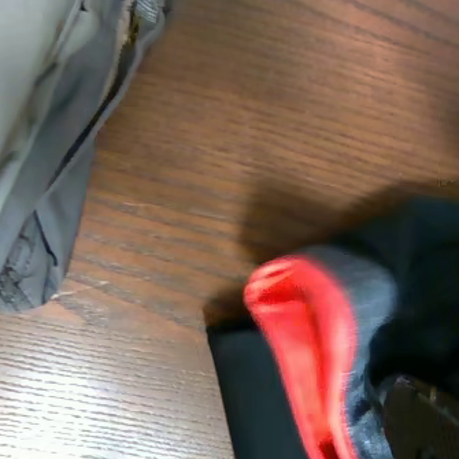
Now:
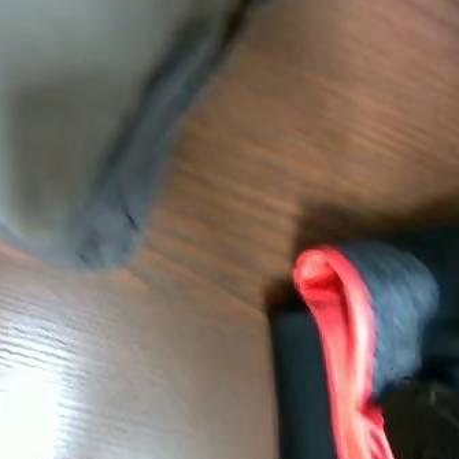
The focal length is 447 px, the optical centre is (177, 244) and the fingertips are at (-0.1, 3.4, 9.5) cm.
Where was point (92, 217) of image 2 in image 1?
[4, 254]
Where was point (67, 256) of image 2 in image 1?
out of view
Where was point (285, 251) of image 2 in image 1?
[219, 270]
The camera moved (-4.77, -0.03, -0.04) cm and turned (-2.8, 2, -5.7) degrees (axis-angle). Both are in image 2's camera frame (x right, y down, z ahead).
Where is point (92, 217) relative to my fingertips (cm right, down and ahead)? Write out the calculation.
In image 1: (4, 254)
Lens distortion: small
Corrected for the turn = (4, 254) rotated by (2.8, -2, 5.7) degrees = (-13, 214)
Parallax in x = -13 - 92 = -105 px
Pixels from centre = -13 - 177 = -190 px
Depth = (focal length · move right - pixels from centre · move ahead) / parallax = (447 · (-4.77) - (-190) · (-0.04)) / (-105) = (-2132.19 - 7.6) / (-105) = -2139.79 / (-105) = 20.4 cm
Right of the camera = (x - centre x) · depth / focal length = (92 - 177) · 20.4 / 447 = -3.9 cm
Down from the camera = (y - centre y) · depth / focal length = (217 - 244) · 20.4 / 447 = -1.2 cm
From the fingertips = (right, down, depth) - fingertips = (-3.9, -1.2, 20.4) - (-0.1, 3.4, 9.5) = (-3.8, -4.6, 10.9) cm
Between the fingers? no
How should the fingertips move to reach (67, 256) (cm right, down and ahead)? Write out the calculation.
In image 1: out of view, so can't triangulate
Depth ≈ 20.0 cm
Right of the camera = (x - centre x) · depth / focal length = (67 - 177) · 20.0 / 447 = -4.9 cm
Down from the camera = (y - centre y) · depth / focal length = (256 - 244) · 20.0 / 447 = 0.5 cm
From the fingertips = (right, down, depth) - fingertips = (-4.9, 0.5, 20.0) - (-0.1, 3.4, 9.5) = (-4.8, -2.9, 10.5) cm
Between the fingers? no
